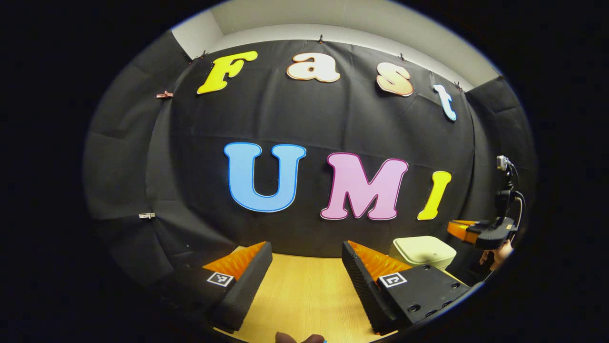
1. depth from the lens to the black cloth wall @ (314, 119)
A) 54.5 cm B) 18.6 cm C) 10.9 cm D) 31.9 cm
A)
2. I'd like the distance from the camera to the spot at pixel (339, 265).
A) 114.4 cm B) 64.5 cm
B)
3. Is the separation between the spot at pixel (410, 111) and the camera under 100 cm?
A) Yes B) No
A)
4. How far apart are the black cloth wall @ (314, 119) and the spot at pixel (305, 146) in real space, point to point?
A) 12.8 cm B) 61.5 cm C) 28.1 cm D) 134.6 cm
A)
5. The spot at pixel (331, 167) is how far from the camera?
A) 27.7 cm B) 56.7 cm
B)
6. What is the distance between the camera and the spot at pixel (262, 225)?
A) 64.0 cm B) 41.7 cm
A)
